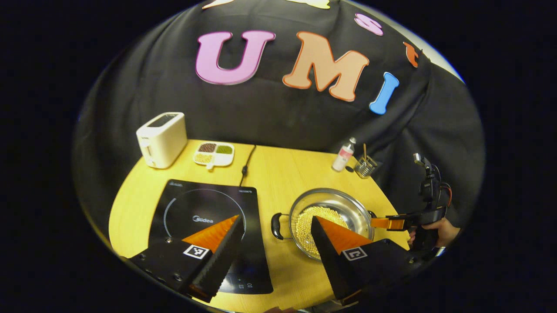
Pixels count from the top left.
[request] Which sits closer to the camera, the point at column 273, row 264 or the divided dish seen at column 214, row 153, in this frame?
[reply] the point at column 273, row 264
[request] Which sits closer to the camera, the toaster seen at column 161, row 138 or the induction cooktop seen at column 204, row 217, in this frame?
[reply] the induction cooktop
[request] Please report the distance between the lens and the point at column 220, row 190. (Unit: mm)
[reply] 344mm
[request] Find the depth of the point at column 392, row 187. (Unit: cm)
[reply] 71.9cm
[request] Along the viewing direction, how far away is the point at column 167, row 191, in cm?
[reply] 27.8cm
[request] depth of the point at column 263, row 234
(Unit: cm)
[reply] 29.9cm
